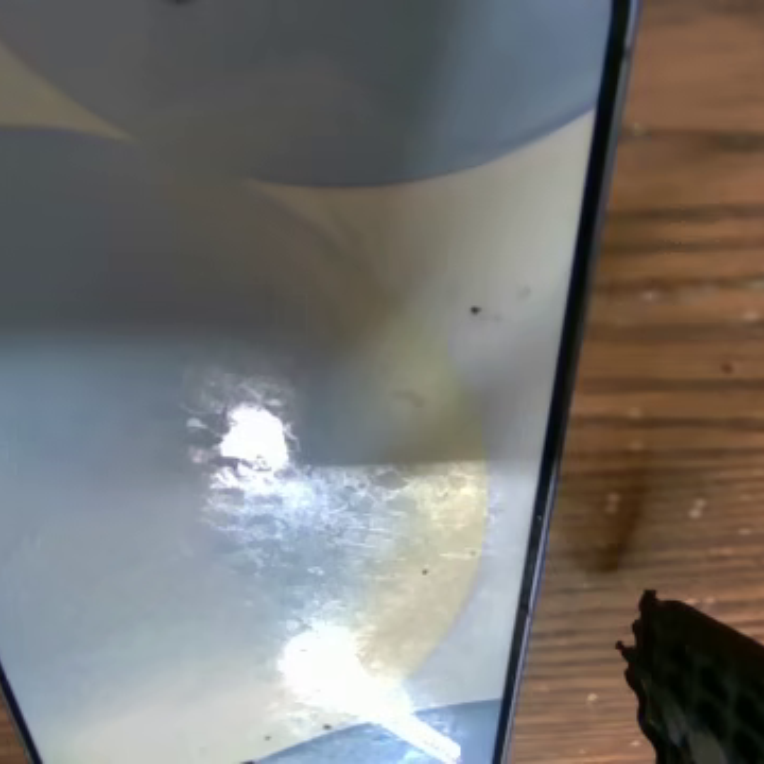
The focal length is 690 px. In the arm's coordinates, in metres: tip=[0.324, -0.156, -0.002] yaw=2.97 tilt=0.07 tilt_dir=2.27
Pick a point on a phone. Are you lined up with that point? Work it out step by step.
Phone: at (200, 223)
Going straight down, the gripper lands at: (305, 599)
Error right in the picture ≈ -0.011 m
Error up in the picture ≈ 0.055 m
Picture right, in the arm's axes = (cos(yaw), sin(yaw)) = (cos(2.97), sin(2.97)) = (-0.985, 0.171)
Picture up, in the arm's axes = (-sin(yaw), cos(yaw)) = (-0.171, -0.985)
Move = error right · picture right + error up · picture up = -0.011 · (-0.985, 0.171) + 0.055 · (-0.171, -0.985) = (0.001, -0.056) m
New position = tip + move = (0.324, -0.156) + (0.001, -0.056) = (0.325, -0.212) m
Distance to move = √(0.001² + (-0.056)²) = 0.056 m
Lined up (within 0.02 m)? 0.056 ≥ 0.02, so no
